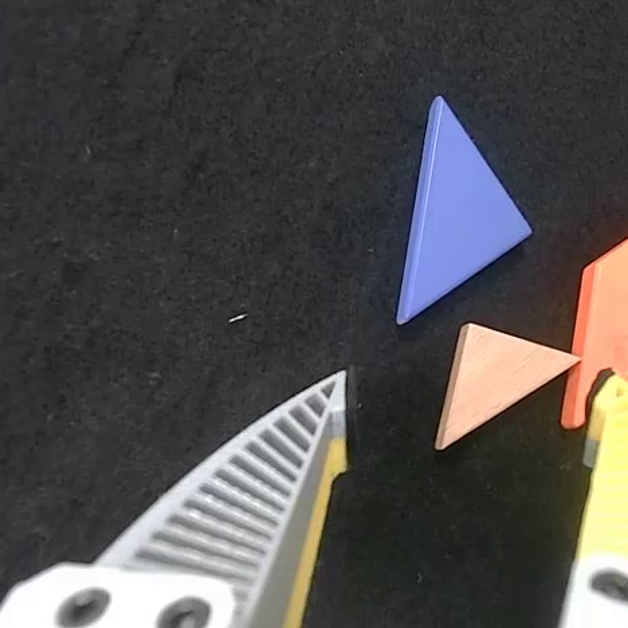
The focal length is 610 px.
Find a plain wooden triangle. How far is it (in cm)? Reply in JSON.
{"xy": [499, 385], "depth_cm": 17.0}
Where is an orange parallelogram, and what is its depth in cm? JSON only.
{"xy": [627, 311], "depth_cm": 18.0}
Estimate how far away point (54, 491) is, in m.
0.143
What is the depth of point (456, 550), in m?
0.161
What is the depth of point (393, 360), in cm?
16.6
